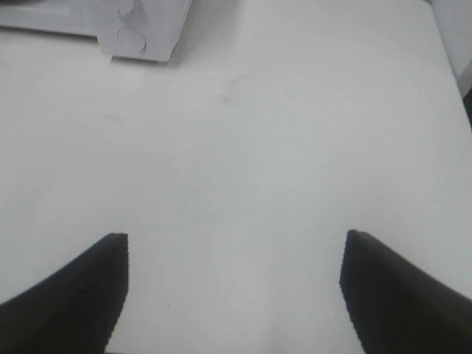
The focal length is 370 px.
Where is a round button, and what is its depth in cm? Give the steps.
Pixel: (131, 40)
Edge pixels: (118, 39), (144, 39)
Size in the image = 144 - 118 = 26 px
Physical size ≈ 3.5 cm
Distance = focal length · physical size / size in the image = 370 · 3.5 / 26 = 49.8 cm
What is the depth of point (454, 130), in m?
0.467
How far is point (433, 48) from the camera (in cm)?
56.5
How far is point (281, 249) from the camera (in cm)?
36.5
